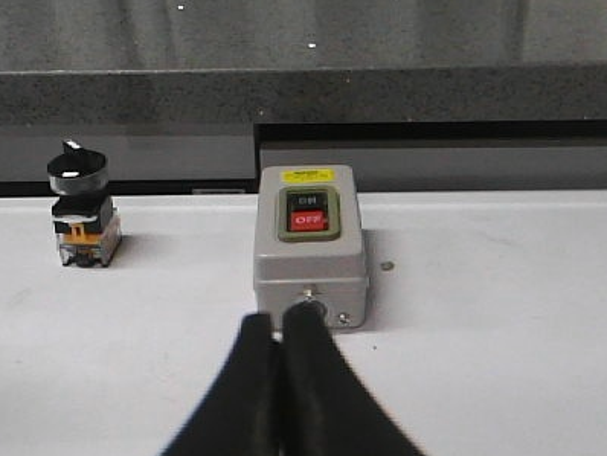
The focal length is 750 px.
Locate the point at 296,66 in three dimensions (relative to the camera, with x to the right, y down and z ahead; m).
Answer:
(-0.004, -0.107, 0.489)

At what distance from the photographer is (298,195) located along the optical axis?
16.68 inches

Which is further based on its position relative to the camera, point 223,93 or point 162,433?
point 223,93

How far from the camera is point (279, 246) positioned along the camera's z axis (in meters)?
0.385

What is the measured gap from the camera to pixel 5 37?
0.559 m

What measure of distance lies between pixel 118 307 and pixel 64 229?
0.061 meters

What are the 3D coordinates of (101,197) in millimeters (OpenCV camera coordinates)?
(-121, -18, 445)

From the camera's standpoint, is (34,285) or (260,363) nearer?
(260,363)

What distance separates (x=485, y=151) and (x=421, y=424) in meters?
0.234

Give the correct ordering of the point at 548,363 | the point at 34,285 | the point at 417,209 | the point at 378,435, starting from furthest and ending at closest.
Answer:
the point at 417,209 → the point at 34,285 → the point at 548,363 → the point at 378,435

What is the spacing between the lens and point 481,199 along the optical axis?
52.2 cm

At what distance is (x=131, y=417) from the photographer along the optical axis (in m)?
0.356

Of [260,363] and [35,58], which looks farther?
[35,58]

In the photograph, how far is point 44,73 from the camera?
19.11 inches

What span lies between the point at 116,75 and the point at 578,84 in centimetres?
29.7

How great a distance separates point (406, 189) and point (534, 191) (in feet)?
0.287

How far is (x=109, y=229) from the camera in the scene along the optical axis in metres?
0.460

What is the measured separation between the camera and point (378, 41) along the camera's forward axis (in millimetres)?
531

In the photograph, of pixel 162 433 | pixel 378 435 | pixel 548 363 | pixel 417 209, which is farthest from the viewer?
pixel 417 209

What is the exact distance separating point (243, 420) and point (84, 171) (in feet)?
1.222

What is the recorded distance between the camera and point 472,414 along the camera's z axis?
35.4 cm

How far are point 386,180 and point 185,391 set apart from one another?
23.3 centimetres

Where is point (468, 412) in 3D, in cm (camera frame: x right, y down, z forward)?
(7.5, 8.3, 35.5)
